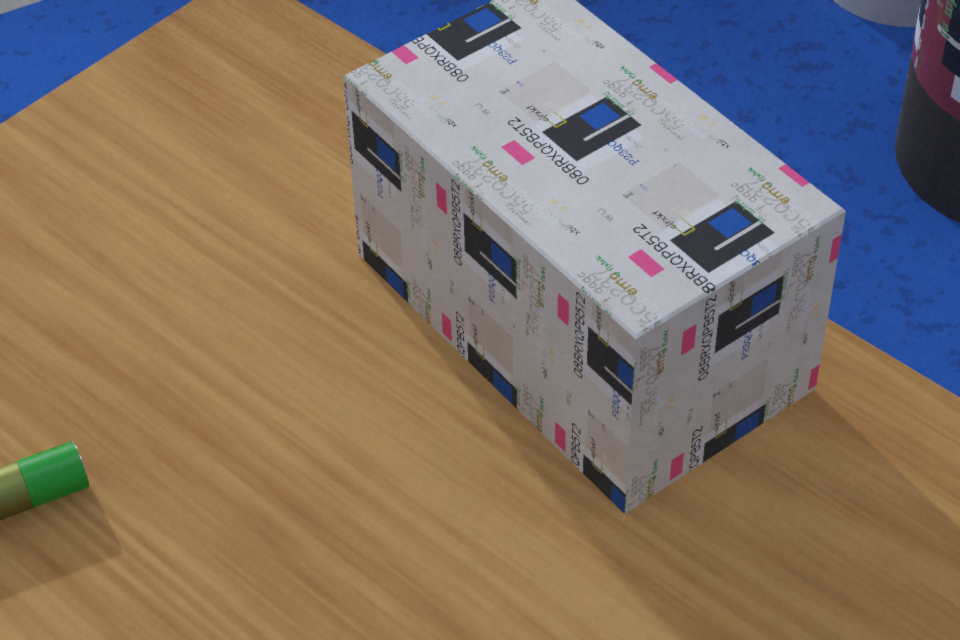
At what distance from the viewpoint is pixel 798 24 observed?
710 mm

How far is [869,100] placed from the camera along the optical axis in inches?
26.87

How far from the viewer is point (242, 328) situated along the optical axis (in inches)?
24.27

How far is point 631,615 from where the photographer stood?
544 mm

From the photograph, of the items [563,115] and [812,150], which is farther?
[812,150]

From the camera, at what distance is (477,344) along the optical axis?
59.3 centimetres

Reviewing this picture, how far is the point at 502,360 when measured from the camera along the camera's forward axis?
584mm

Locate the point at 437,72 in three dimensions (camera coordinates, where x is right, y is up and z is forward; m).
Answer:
(-0.012, 0.072, 0.579)

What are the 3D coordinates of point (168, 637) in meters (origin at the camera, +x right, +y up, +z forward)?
(-0.084, -0.086, 0.541)

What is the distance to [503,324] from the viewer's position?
0.571 metres

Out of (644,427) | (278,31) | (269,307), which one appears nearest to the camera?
(644,427)

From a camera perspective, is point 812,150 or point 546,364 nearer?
point 546,364

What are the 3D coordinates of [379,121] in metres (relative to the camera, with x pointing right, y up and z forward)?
(-0.029, 0.057, 0.575)

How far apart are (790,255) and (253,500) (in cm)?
16.7

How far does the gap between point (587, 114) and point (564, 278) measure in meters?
0.062

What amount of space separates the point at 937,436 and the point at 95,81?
312mm

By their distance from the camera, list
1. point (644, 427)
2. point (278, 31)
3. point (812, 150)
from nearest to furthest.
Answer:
point (644, 427)
point (812, 150)
point (278, 31)

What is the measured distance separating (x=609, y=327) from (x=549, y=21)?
0.389 ft

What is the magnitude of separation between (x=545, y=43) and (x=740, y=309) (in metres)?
0.107

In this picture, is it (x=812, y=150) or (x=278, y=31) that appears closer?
(x=812, y=150)

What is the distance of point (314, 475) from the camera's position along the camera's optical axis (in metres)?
0.578

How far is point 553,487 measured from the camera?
22.57 inches

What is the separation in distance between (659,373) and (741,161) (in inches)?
2.65
